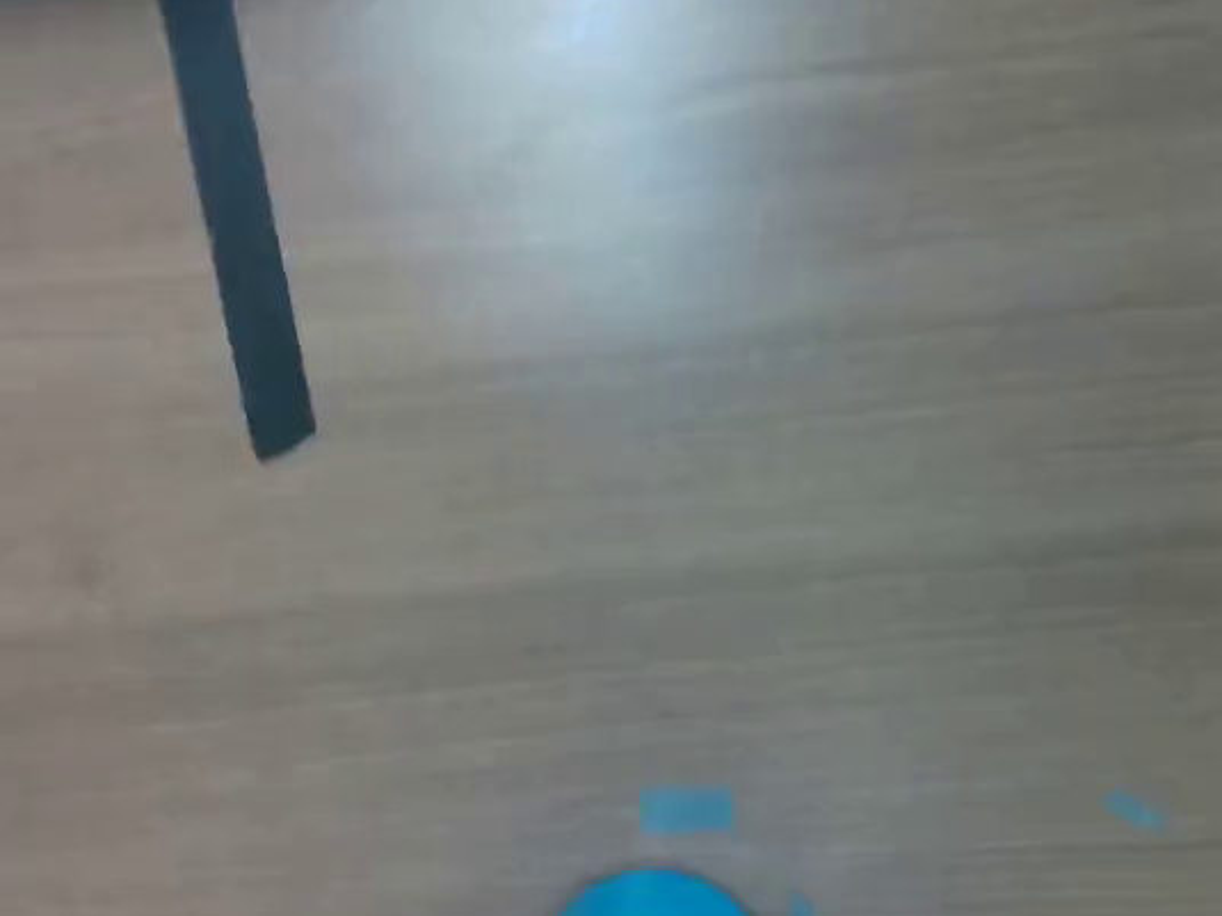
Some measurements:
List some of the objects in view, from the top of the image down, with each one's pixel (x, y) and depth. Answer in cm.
1. blue tape piece: [668, 809], 51.0 cm
2. blue tape piece: [1131, 809], 49.7 cm

